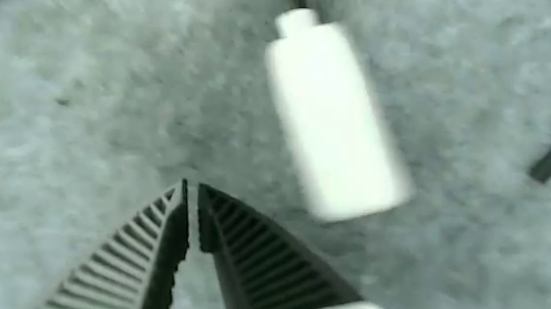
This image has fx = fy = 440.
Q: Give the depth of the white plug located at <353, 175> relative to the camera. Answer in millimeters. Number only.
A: 117
